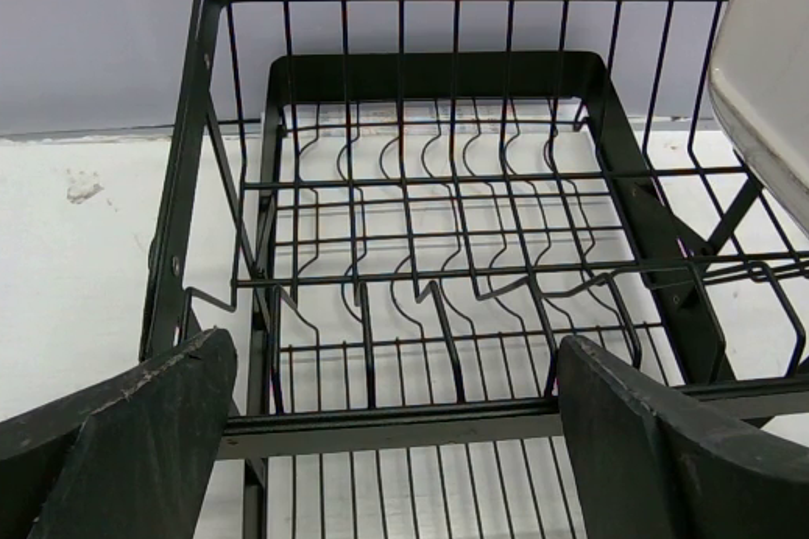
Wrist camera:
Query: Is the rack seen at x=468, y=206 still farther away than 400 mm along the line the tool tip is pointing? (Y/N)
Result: N
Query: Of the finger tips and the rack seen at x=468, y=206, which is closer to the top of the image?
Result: The rack seen at x=468, y=206 is closer to the top edge than the finger tips.
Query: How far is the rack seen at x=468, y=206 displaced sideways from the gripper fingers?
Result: From here, 47 mm right.
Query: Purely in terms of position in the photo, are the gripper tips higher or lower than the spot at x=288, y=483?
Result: The gripper tips are higher in the photo.
